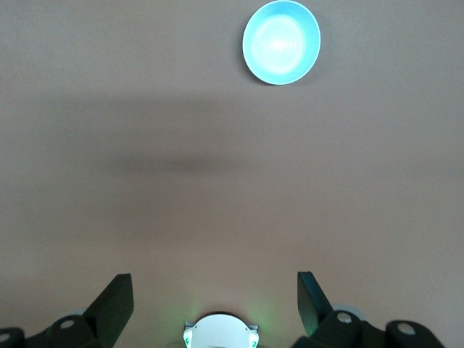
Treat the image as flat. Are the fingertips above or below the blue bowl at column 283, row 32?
Below.
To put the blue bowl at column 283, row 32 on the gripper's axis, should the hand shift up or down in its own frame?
Up.
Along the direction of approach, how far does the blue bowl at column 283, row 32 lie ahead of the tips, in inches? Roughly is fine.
13 inches.
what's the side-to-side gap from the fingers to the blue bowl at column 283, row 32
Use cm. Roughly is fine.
10 centimetres to the right.
